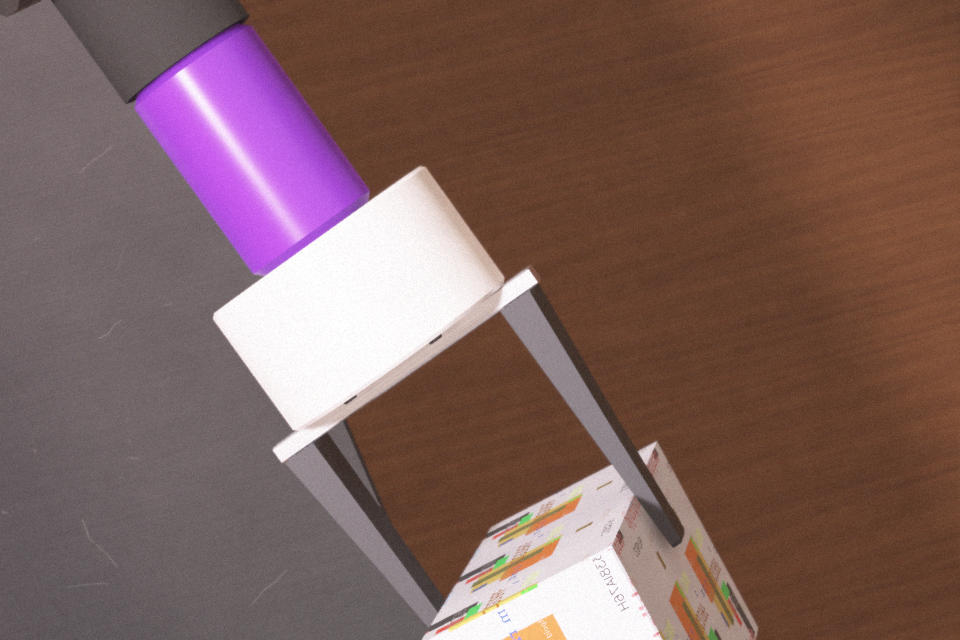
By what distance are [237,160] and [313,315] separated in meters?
0.057

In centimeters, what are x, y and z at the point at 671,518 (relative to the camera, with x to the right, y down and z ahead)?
(6.2, 6.4, 110.9)

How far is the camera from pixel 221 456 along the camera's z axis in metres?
1.309

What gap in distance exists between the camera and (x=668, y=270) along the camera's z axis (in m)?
2.284

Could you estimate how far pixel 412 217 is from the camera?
1.085m

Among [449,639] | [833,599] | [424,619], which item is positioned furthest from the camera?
[833,599]

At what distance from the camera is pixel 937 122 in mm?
2378

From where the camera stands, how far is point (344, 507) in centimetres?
111.4

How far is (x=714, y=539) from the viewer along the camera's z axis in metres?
2.147

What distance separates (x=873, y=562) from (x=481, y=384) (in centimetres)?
27.8

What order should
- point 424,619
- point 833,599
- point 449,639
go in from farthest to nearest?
point 833,599 > point 424,619 > point 449,639

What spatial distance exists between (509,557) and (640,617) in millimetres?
97

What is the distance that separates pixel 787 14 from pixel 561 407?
39.3cm

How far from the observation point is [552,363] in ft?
3.606

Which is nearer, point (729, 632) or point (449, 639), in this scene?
point (449, 639)

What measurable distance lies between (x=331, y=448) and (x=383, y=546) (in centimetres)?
3.8

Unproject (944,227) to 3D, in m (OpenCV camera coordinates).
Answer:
(0.313, -0.062, 2.317)

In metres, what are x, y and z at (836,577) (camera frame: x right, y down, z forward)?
(0.221, 0.160, 2.133)

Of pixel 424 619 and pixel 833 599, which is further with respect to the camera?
pixel 833 599

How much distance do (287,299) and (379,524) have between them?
90 millimetres

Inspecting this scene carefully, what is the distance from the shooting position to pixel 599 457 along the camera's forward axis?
218.4 cm

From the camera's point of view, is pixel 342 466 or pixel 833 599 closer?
pixel 342 466

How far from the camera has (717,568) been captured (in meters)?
1.186
